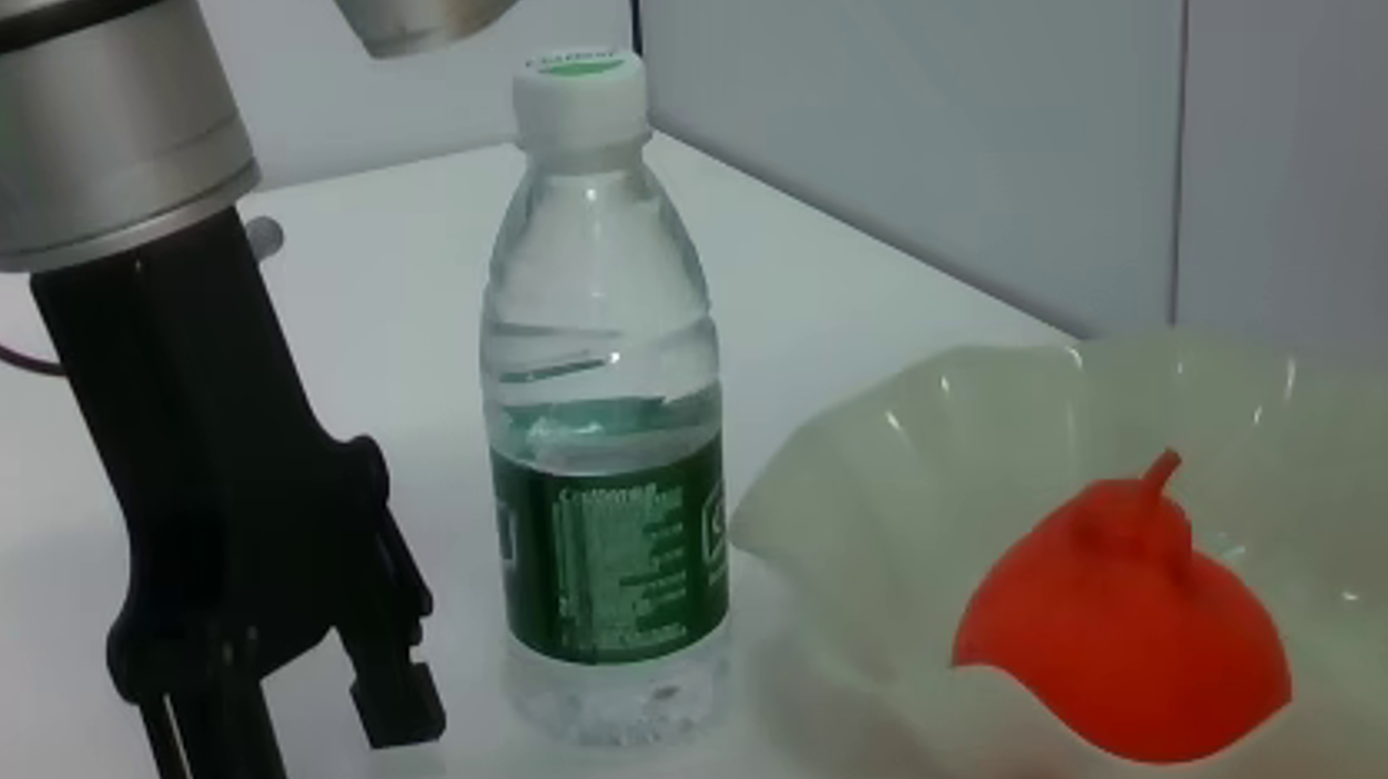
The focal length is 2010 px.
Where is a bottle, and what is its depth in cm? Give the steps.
Position in the image: (604, 421)
Edges: (586, 56), (616, 744)
Apparent size = √((616 − 586)² + (744 − 56)²) = 689 px
Physical size ≈ 17.7 cm
Distance = focal length × physical size ÷ apparent size = 2010 × 17.7 ÷ 689 = 51.6 cm
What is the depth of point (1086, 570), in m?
0.485
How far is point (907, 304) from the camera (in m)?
0.807
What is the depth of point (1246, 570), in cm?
58.6
